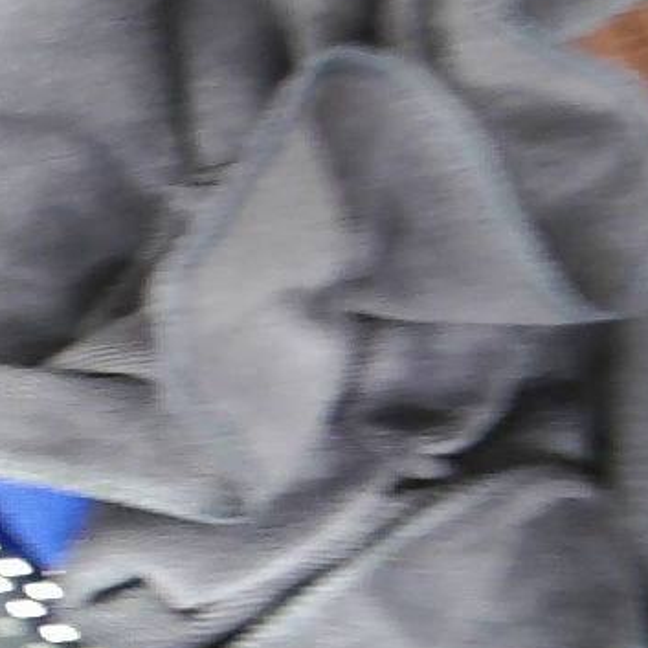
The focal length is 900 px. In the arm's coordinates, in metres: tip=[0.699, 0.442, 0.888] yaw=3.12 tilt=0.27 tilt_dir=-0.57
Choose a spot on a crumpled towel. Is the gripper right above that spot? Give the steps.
Crumpled towel: at (333, 309)
Where the gripper would land: (403, 384)
Offset right in the image ≈ -0.014 m
Offset up in the image ≈ 0.021 m
Image right, in the arm's axes = (cos(yaw), sin(yaw)) = (cos(3.12), sin(3.12)) = (-1.000, 0.022)
Image up, in the arm's axes = (-sin(yaw), cos(yaw)) = (-0.022, -1.000)
Move = offset right * image right + offset up * image up = -0.014 * (-1.000, 0.022) + 0.021 * (-0.022, -1.000) = (0.014, -0.021) m
Goal = tip + move = (0.699, 0.442) + (0.014, -0.021) = (0.713, 0.421) m
Distance to move = sqrt(0.014^2 + (-0.021)^2) = 0.025 m
Lined up (within 0.02 m)? 0.025 >= 0.02, so no
